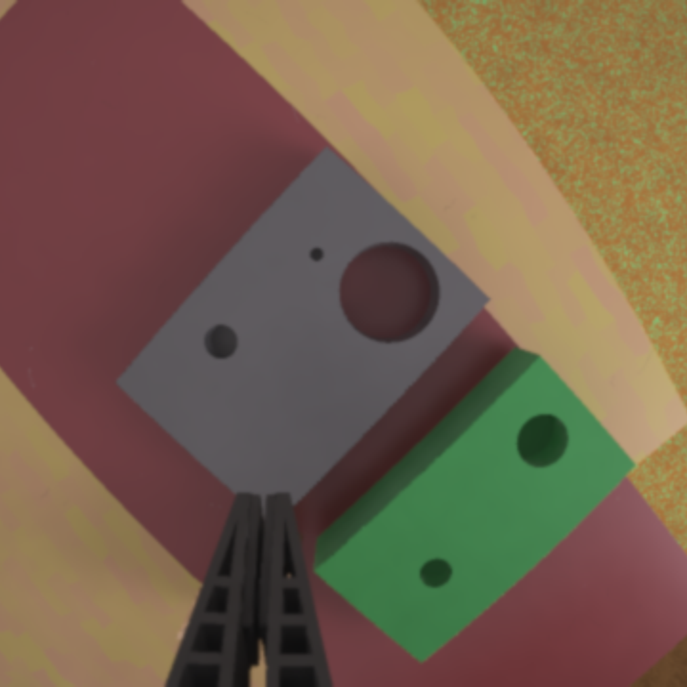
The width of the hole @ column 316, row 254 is 0.7 centimeters.
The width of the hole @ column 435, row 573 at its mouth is 1.8 centimeters.
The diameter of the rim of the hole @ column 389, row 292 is 5.3 centimeters.
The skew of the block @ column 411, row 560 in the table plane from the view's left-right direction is 45°.
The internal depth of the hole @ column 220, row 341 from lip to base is 1.7 centimeters.
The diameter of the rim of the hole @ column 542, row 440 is 3.0 centimeters.
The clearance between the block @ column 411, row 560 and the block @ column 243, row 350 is 3.1 centimeters.
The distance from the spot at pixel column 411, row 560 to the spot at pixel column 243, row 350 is 14.5 centimeters.
